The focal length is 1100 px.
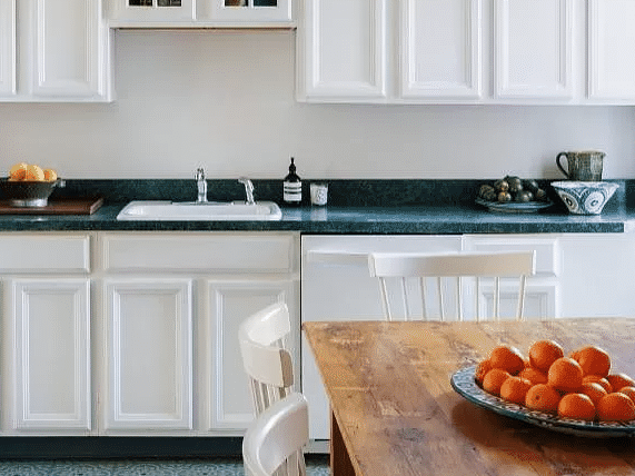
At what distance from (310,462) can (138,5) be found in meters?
1.89

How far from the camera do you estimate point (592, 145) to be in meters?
4.85

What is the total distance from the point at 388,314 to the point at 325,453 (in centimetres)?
112

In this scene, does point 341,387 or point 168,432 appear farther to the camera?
point 168,432

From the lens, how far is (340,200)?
4751mm

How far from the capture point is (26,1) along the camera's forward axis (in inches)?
164

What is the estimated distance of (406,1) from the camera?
4.34 meters

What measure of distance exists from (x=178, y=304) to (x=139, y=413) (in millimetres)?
443

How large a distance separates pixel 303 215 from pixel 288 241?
231mm

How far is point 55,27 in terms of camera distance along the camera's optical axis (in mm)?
4192

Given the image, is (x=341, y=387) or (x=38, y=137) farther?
(x=38, y=137)

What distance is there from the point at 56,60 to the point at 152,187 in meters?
0.72

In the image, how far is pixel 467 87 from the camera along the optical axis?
4.43 metres

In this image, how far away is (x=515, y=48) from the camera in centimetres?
442

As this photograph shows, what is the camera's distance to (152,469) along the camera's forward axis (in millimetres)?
4147

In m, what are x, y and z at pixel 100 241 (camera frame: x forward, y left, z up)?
(4.08, 0.81, -0.02)

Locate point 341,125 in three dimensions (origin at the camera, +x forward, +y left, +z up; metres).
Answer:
(4.75, -0.10, 0.49)

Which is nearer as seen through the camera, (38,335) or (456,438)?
(456,438)

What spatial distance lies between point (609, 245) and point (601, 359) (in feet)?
7.25

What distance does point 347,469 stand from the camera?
281cm

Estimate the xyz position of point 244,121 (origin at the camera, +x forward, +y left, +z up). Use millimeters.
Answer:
(4696, 316, 498)
